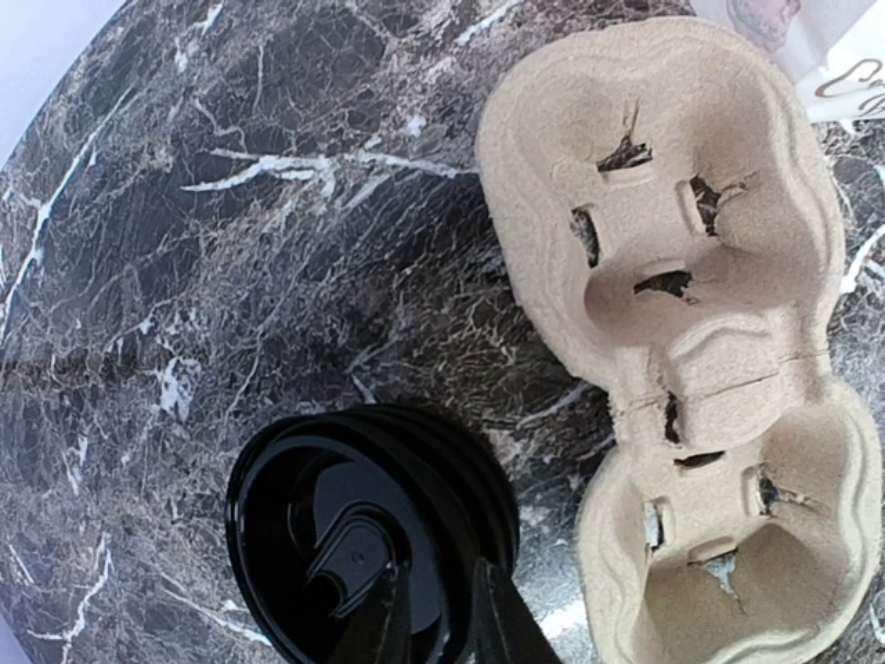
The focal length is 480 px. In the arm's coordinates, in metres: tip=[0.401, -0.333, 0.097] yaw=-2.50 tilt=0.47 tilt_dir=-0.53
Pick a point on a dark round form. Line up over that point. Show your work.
Dark round form: pixel (339, 497)
Spot straight below the gripper: (459, 542)
Offset right in the picture ~ -0.038 m
Offset up in the picture ~ 0.006 m
Picture right, in the arm's axes = (cos(yaw), sin(yaw)) = (cos(-2.50), sin(-2.50)) = (-0.801, -0.598)
Picture up, in the arm's axes = (-sin(yaw), cos(yaw)) = (0.598, -0.801)
Move = offset right * picture right + offset up * picture up = -0.038 * (-0.801, -0.598) + 0.006 * (0.598, -0.801) = (0.034, 0.018) m
Goal = tip + move = (0.401, -0.333) + (0.034, 0.018) = (0.435, -0.315) m
Length of the move = sqrt(0.034**2 + 0.018**2) = 0.038 m
Lined up already (within 0.02 m)? 0.038 >= 0.02, so no
